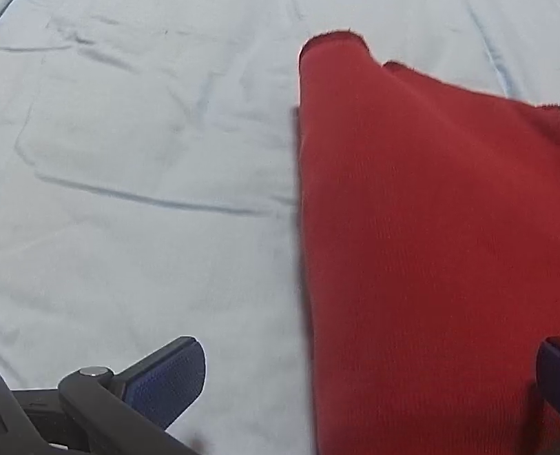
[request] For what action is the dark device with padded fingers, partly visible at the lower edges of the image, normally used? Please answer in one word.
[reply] Grasping
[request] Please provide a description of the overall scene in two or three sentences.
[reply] A piece of red fabric lies on a wrinkled, light blue cloth surface and extends beyond the right side of the view. Parts of a dark gripper with blue pads on its fingers are visible at the lower left and lower right edges.
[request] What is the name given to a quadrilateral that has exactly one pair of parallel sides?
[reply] Such a quadrilateral is called a trapezoid, or a trapezium in British usage.
[request] Work out how far the light blue bedsheet at x=55, y=129 is from the camera's viewpoint. Use a full sentence.
[reply] The range from the camera to the light blue bedsheet at x=55, y=129 is 27.0 centimeters.
[request] How much distance lies between pixel x=133, y=355 and pixel x=23, y=305, point to point? Use a full sentence.
[reply] The distance of pixel x=133, y=355 from pixel x=23, y=305 is about 5.2 centimeters.
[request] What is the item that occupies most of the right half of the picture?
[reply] It is a piece of red fabric.
